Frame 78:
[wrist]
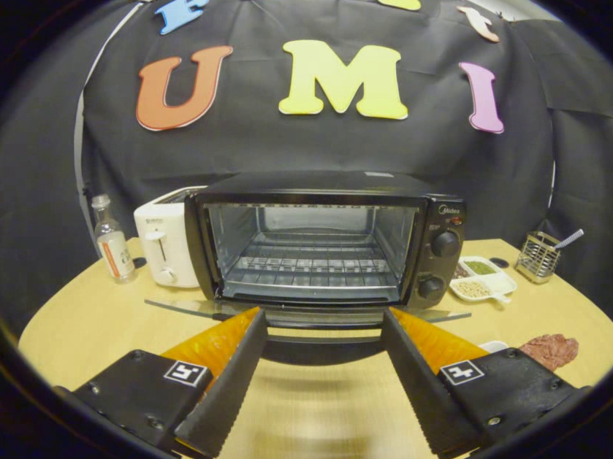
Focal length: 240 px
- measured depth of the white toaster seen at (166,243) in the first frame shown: 31.7 cm
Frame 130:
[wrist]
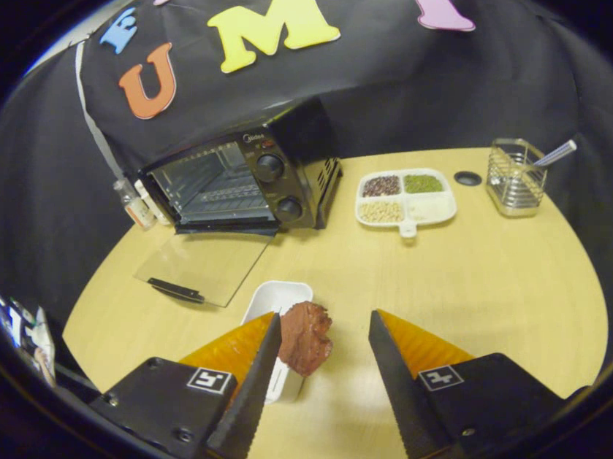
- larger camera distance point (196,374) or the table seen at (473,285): the table seen at (473,285)
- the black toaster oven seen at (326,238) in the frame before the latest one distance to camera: 47.3 cm
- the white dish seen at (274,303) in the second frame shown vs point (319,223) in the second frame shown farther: point (319,223) in the second frame shown
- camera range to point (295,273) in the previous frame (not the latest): 35.6 cm
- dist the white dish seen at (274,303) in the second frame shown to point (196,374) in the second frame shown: 19.6 cm
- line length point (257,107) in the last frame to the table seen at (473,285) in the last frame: 65.9 cm
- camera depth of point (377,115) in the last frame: 51.3 cm
